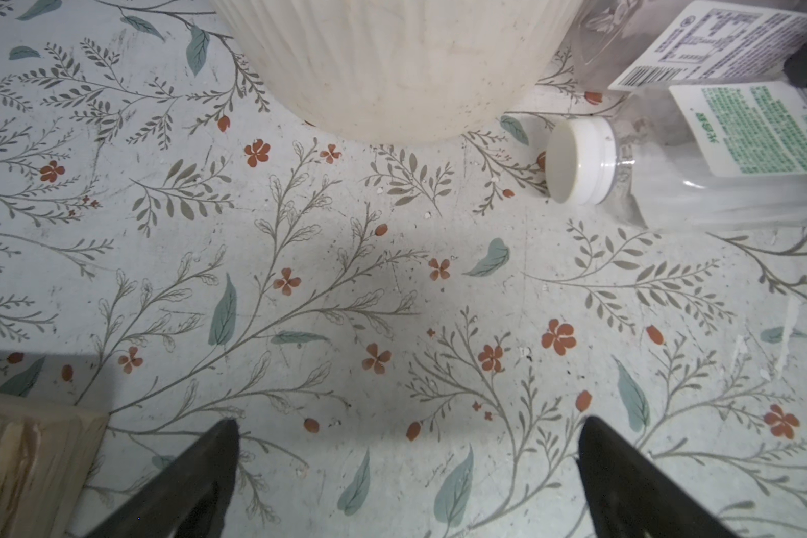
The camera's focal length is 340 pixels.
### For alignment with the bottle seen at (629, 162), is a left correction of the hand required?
no

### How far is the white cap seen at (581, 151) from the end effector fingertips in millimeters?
about 139 mm

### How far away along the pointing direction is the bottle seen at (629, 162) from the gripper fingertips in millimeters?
about 99 mm

